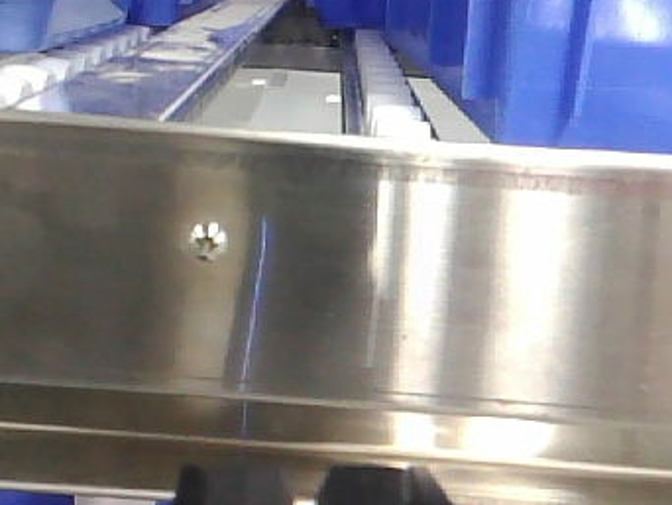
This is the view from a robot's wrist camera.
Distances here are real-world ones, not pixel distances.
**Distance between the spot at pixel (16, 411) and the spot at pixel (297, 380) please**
72 mm.

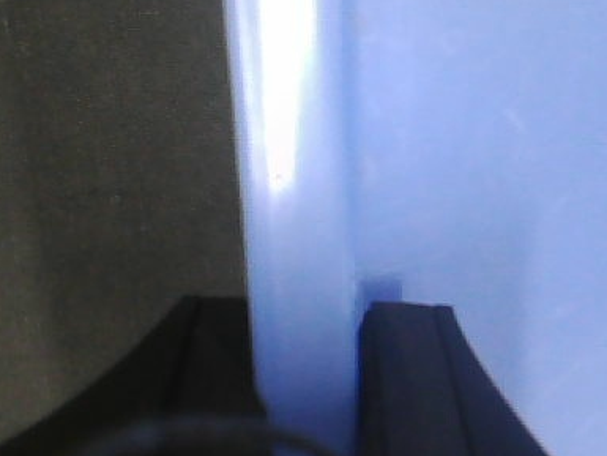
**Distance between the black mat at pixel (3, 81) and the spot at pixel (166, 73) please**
68 mm.

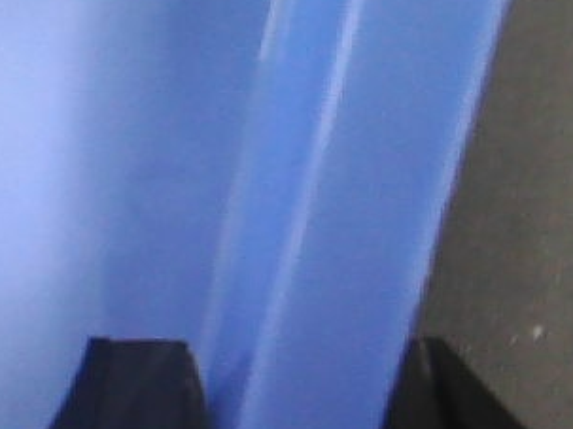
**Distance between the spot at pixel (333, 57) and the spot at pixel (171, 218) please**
66 mm.

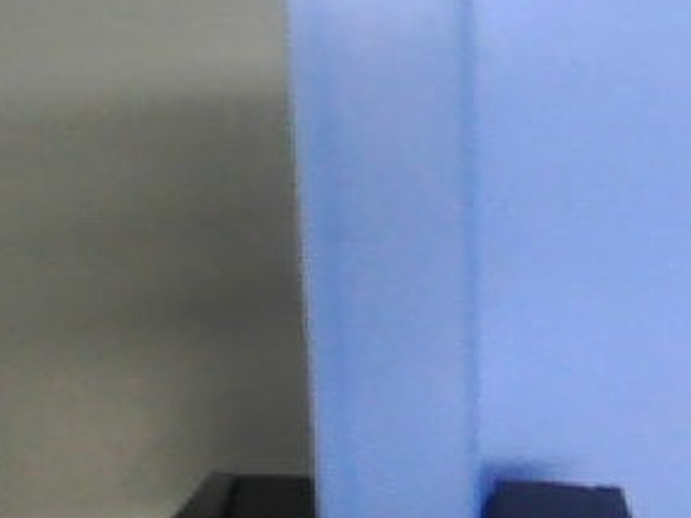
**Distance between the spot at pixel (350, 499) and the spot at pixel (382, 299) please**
16 mm.

